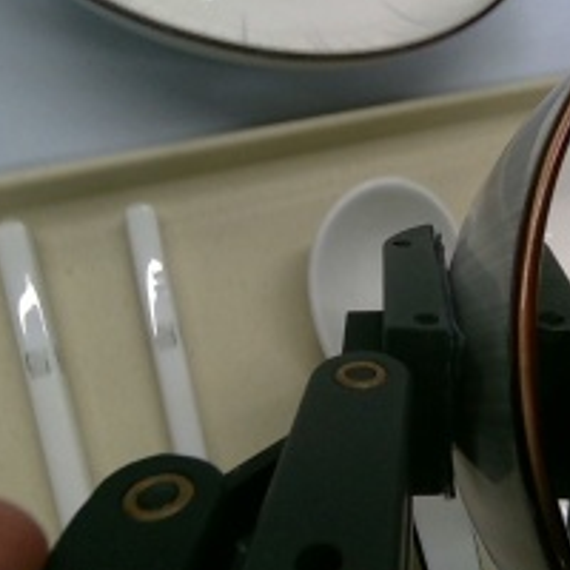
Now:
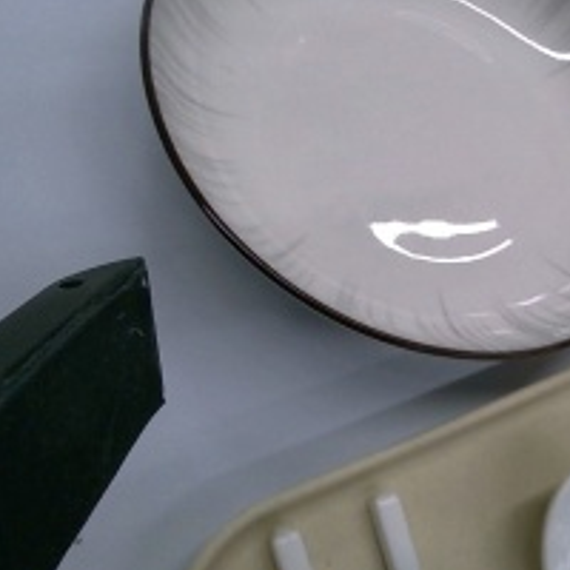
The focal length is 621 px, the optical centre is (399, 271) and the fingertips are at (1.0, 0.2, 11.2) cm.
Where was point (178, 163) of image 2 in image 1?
out of view
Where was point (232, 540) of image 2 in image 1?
out of view
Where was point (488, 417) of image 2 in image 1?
[273, 139]
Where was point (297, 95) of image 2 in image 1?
out of view
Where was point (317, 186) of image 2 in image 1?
out of view
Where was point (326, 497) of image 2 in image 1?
[71, 203]
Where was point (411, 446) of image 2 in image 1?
[170, 152]
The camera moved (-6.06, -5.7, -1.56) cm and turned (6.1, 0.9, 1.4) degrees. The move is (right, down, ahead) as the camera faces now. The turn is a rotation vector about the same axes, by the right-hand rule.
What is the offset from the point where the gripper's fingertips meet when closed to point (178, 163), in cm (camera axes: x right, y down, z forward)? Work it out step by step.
In image 1: out of view, so can't triangulate
Depth by eye ≈ 15.1 cm
Right of the camera = (x - centre x) · depth / focal length = (178 - 399) · 15.1 / 621 = -5.4 cm
Down from the camera = (y - centre y) · depth / focal length = (163 - 271) · 15.1 / 621 = -2.6 cm
Offset = (right, down, depth) - fingertips = (-5.4, -2.6, 15.1) - (1.0, 0.2, 11.2) = (-6.4, -2.8, 3.9) cm
Between the fingers? no
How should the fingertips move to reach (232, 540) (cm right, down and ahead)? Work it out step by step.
In image 1: out of view, so can't triangulate
Depth by eye ≈ 14.2 cm
Right of the camera = (x - centre x) · depth / focal length = (232 - 399) · 14.2 / 621 = -3.8 cm
Down from the camera = (y - centre y) · depth / focal length = (540 - 271) · 14.2 / 621 = 6.2 cm
Offset = (right, down, depth) - fingertips = (-3.8, 6.2, 14.2) - (1.0, 0.2, 11.2) = (-4.8, 6.0, 3.0) cm
Between the fingers? no
